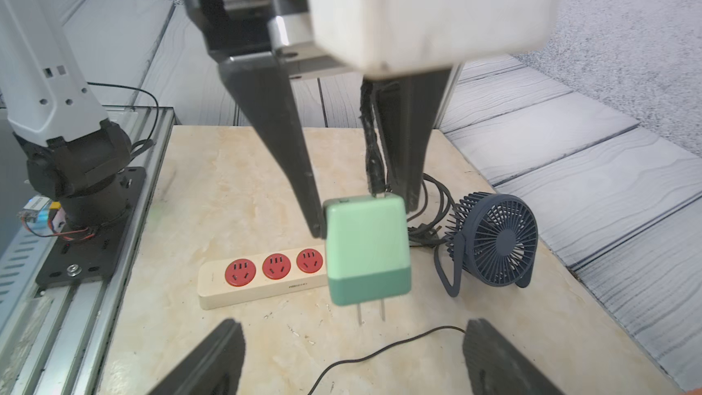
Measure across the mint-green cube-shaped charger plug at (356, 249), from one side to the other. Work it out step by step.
True size ≈ 3.9 cm
Edge pixels: (326, 253), (408, 245)
Size in pixels = √((408 − 326)² + (253 − 245)²) = 82 px
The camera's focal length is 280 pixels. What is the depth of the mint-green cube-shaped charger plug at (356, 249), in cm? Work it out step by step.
Distance from the camera = focal length × true size ÷ size in pixels = 280 × 3.9 ÷ 82 = 13.3 cm
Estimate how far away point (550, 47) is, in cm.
54.9
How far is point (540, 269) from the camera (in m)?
0.486
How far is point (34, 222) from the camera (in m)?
0.358
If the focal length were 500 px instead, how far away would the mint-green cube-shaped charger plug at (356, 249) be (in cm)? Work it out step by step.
Distance from the camera = focal length × true size ÷ size in pixels = 500 × 3.9 ÷ 82 = 23.8 cm
